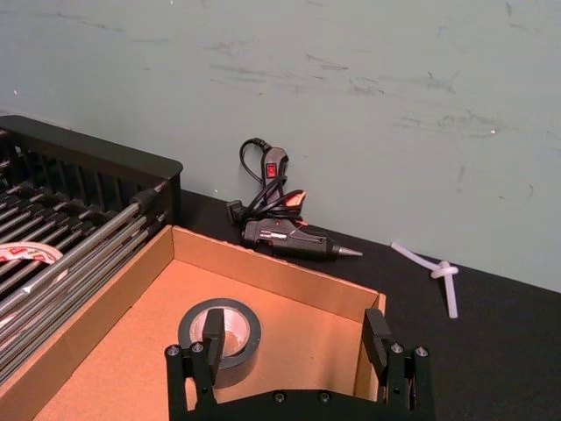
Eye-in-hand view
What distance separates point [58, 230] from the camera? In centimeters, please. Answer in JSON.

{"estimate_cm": 33.5}

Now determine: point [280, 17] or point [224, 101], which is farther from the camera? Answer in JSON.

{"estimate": "point [224, 101]"}

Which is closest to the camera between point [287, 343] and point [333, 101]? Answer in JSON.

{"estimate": "point [287, 343]"}

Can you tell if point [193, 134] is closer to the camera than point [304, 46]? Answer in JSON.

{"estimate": false}

